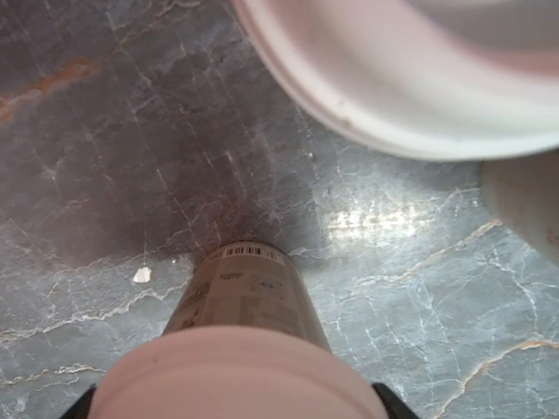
### Judging by depth only, is the spot at (490, 216) nearer to the viewer than the spot at (483, 370)? (Y/N)
Y.

### Hey, which is nearer the camera, the spot at (222, 1) or the spot at (377, 202)?
The spot at (222, 1).

### In this picture, how far from the camera is the spot at (18, 76)?
I'd say 10.0 centimetres.

### The spot at (348, 380) closer than the spot at (336, 234)? (Y/N)
Y.

### How far apart are the spot at (222, 1) and the spot at (377, 202) in real space, point to point?
Close to 8.3 centimetres.

### Judging from the image, how far is the spot at (490, 216) from the spot at (348, 380)?
Approximately 9.8 centimetres.

### How far is the spot at (483, 370) to the spot at (18, 76)?
22.1 centimetres

